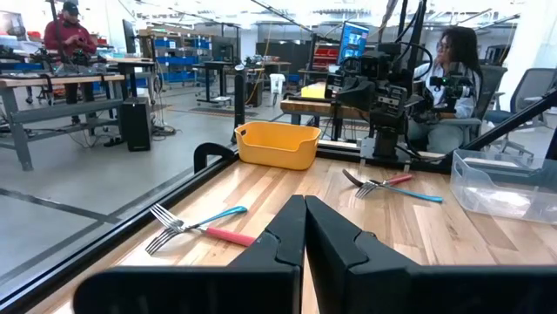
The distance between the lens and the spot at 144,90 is 5.3m.
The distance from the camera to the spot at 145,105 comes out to 3.4m.
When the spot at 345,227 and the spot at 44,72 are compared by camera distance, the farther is the spot at 44,72.
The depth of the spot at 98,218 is 2.0m.
